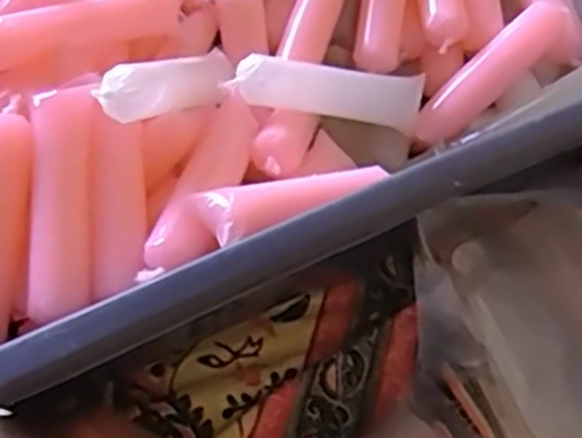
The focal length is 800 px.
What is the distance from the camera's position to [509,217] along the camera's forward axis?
0.487 metres

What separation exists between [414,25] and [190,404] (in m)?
0.248

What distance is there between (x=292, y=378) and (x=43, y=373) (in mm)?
183

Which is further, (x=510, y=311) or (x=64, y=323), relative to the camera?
(x=510, y=311)

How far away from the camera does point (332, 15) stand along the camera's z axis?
1.522ft

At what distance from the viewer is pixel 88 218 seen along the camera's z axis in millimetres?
347

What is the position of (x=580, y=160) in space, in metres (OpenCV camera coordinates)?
(0.169, -0.036, 0.488)

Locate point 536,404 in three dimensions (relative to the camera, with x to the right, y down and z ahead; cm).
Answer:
(12.8, 9.6, 45.3)

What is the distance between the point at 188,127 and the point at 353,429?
0.184m

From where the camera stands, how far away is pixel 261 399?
0.442 m

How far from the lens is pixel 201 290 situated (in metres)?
0.316

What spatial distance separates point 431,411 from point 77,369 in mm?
219

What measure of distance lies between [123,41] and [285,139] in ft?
0.328

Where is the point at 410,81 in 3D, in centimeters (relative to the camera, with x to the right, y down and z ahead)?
(6.7, -7.8, 45.0)

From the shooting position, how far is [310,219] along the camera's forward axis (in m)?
0.336

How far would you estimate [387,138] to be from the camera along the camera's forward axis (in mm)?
458

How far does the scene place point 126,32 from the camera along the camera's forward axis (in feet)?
1.319

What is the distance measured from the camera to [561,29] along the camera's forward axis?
0.464 m

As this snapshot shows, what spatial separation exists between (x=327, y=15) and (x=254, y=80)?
0.279 ft
